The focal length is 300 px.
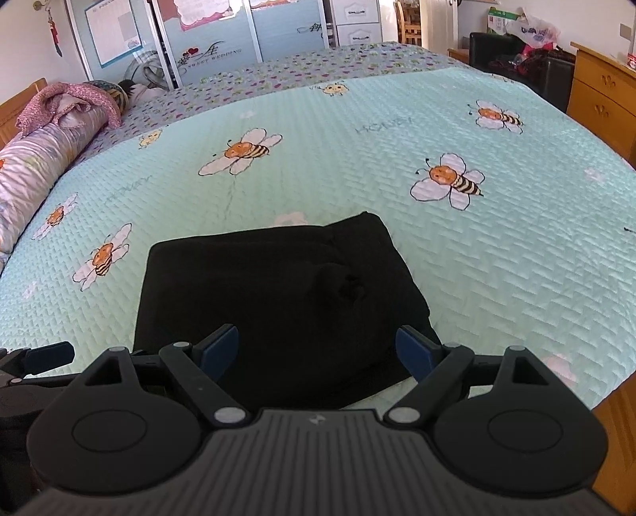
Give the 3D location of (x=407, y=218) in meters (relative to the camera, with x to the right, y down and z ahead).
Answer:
(0.104, -0.050, 0.345)

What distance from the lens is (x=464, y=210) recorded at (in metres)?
0.34

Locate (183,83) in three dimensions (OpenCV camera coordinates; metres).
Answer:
(-1.090, -1.397, 1.860)

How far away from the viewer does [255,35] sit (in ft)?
5.66

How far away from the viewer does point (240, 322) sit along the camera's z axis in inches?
9.31

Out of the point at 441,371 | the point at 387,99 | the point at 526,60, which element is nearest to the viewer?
the point at 441,371

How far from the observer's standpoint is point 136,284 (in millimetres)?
345

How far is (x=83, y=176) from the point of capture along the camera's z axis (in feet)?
2.23

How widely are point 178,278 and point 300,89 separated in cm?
72.4

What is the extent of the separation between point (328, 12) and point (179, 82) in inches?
50.50

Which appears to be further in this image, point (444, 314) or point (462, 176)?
point (462, 176)

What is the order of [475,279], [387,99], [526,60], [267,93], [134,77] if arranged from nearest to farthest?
[475,279] → [387,99] → [267,93] → [526,60] → [134,77]

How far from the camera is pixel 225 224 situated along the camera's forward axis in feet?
1.29

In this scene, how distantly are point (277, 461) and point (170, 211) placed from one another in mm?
481

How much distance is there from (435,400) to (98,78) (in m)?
2.82

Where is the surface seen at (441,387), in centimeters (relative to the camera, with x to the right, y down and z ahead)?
(3.0, 3.2, 6.6)

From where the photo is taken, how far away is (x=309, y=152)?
1.601 feet

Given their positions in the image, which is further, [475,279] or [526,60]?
[526,60]

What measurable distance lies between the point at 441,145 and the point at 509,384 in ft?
1.57

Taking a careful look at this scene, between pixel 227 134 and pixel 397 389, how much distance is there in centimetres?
62.2

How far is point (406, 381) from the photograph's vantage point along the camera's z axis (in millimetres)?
219

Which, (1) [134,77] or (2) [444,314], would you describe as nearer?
(2) [444,314]

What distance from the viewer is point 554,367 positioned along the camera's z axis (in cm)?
19.2
